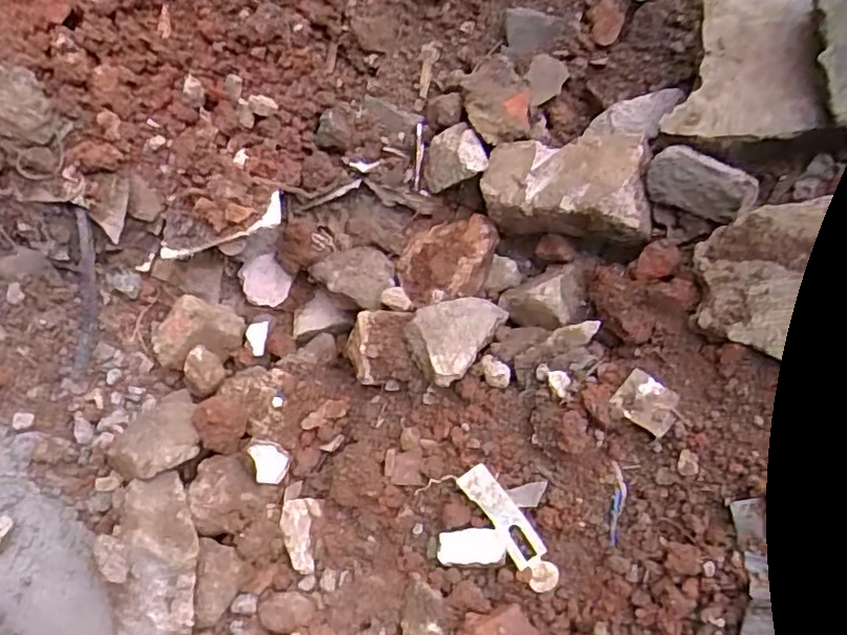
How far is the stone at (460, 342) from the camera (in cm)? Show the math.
Opposite edges: (487, 300), (427, 380)
Actual size: about 12.6 cm
Apparent size = sqrt((487 - 427)^2 + (380 - 300)^2) = 100 px
Focal length: about 640 px
Depth = focal length * actual size / apparent size = 640 * 12.6 / 100 = 80.6 cm
